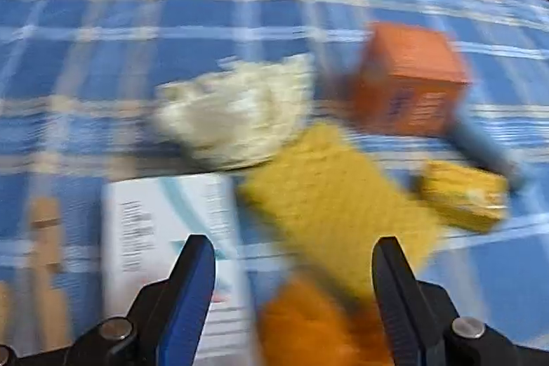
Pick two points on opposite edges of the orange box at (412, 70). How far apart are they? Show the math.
Actual size ≈ 5.8 cm
Edge pixels: (403, 133), (419, 27)
Size in pixels = √((419 - 403)² + (133 - 27)²) = 107 px
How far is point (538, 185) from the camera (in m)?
0.23
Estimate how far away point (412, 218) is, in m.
0.18
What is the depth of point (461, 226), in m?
0.20
